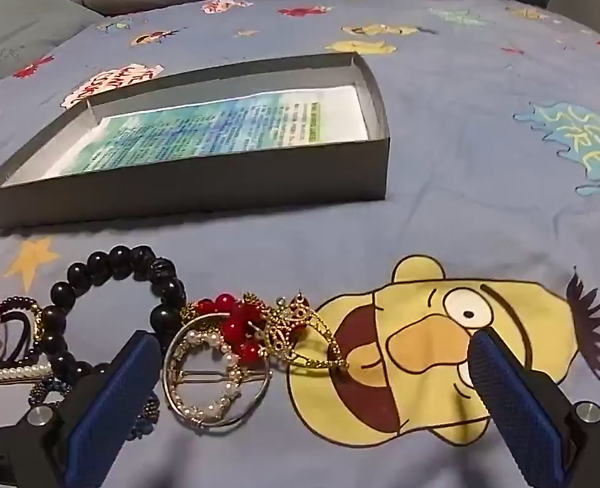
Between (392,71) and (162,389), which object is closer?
(162,389)

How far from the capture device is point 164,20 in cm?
81.3

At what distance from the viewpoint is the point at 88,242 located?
209 mm

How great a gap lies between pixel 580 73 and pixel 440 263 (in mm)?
450

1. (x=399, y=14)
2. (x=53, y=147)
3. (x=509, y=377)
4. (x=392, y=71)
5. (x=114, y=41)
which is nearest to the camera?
(x=509, y=377)

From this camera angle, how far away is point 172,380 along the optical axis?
151mm

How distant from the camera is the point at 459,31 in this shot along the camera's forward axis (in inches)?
21.08

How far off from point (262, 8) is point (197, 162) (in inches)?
32.34

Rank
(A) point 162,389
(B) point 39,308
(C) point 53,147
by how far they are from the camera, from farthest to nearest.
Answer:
(C) point 53,147 → (B) point 39,308 → (A) point 162,389

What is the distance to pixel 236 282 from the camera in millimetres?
174

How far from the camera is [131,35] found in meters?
0.747

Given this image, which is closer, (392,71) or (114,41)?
(392,71)

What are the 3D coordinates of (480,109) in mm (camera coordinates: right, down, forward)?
(154, -114, 287)

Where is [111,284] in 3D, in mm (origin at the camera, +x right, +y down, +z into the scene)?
(-101, 22, 187)

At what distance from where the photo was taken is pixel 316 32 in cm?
56.3

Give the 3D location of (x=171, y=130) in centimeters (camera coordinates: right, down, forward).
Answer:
(-11.3, -9.9, 31.3)

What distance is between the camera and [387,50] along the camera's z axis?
44.3 centimetres

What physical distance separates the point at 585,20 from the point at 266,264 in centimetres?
246.4

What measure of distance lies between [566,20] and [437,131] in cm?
88.0

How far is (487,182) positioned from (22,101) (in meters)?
0.681

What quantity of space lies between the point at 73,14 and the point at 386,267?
4.469ft

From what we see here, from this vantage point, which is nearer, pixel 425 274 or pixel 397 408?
pixel 397 408

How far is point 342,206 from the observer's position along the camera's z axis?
197mm
